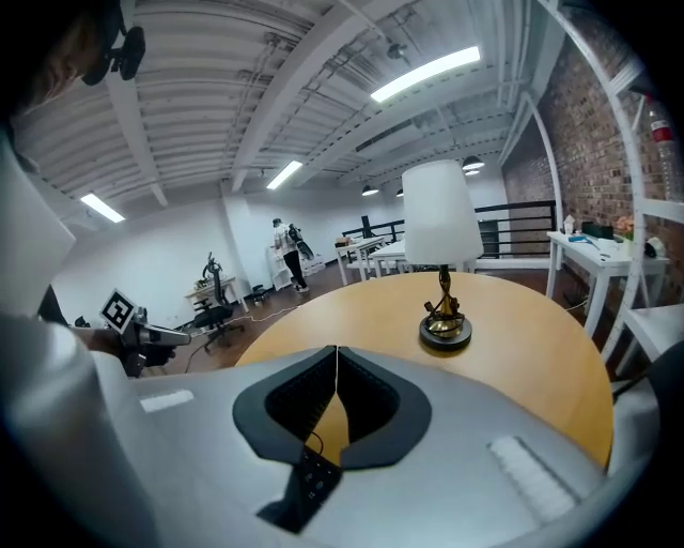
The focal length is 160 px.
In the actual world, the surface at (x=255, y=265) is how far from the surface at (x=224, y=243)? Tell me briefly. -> I get 0.93 metres.
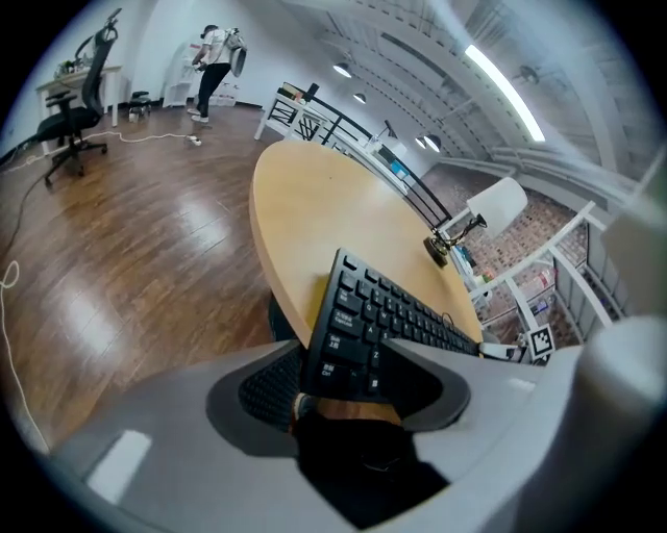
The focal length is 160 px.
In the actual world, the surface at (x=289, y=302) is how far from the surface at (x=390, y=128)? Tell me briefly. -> I get 2.48 metres.
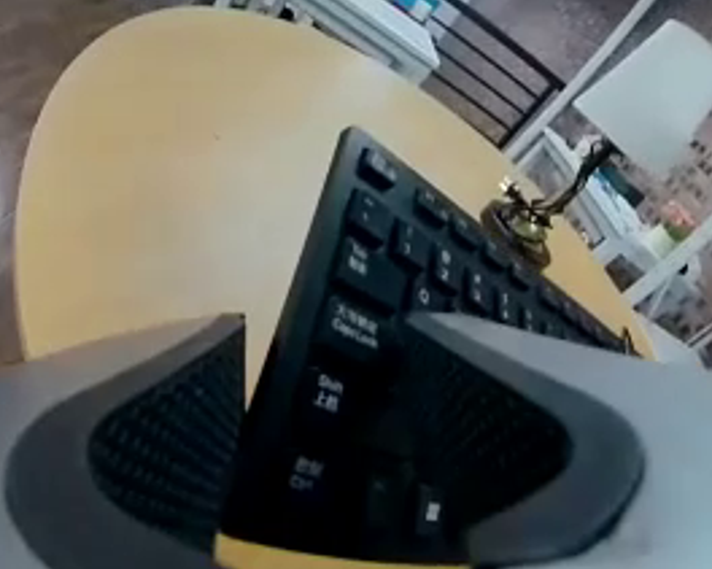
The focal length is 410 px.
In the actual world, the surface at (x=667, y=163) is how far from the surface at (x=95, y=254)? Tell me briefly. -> I get 0.61 metres.
